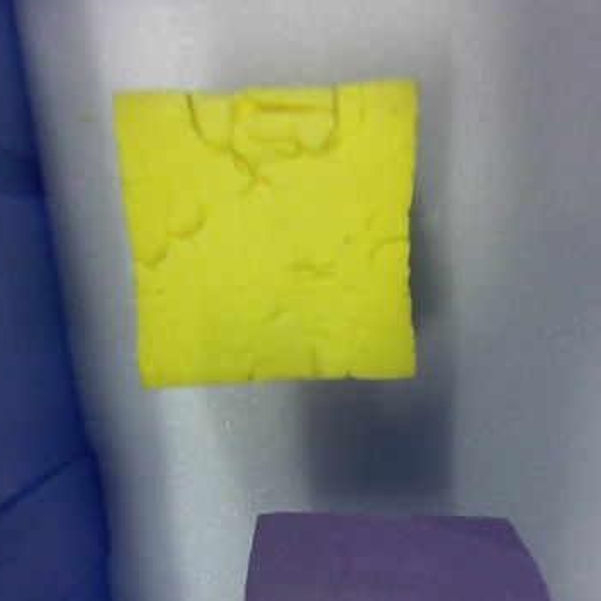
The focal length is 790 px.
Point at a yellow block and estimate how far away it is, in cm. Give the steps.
Pixel: (267, 194)
Edges: (265, 89), (274, 377)
Span in pixels = sqrt((274 - 265)^2 + (377 - 89)^2) = 288 px
Actual span ≈ 5.7 cm
Depth = focal length * actual span / span in pixels = 790 * 5.7 / 288 = 15.6 cm
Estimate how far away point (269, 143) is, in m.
0.15
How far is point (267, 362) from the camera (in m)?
0.16
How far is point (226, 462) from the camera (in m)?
0.23
